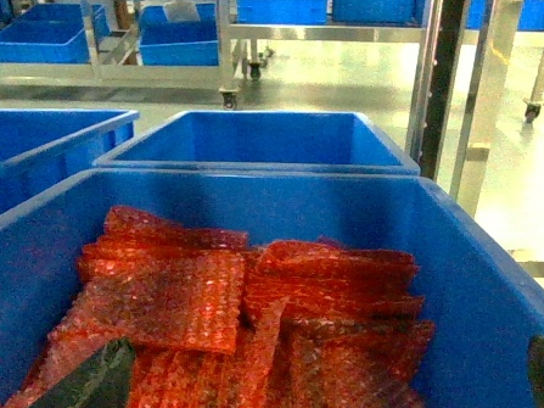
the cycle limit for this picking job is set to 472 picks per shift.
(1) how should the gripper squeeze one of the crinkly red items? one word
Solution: gently
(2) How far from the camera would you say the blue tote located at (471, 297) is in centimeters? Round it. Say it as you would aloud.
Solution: thirty centimetres
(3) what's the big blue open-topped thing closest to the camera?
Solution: a plastic bin
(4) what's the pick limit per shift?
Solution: 472 picks
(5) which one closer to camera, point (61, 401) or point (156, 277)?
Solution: point (61, 401)
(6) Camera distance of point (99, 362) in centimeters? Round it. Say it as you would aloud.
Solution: nine centimetres
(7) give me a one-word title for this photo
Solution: bins
